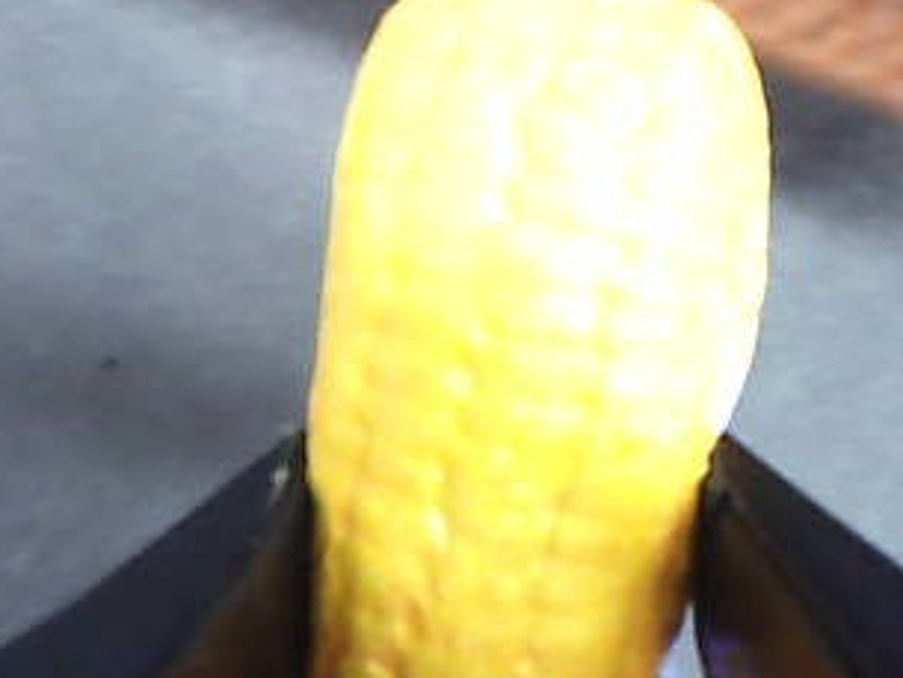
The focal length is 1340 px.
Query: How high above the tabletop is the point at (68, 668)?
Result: approx. 273 millimetres
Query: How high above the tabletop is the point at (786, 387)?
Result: approx. 0 millimetres
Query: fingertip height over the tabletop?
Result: approx. 223 millimetres
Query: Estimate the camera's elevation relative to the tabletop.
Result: approx. 354 millimetres
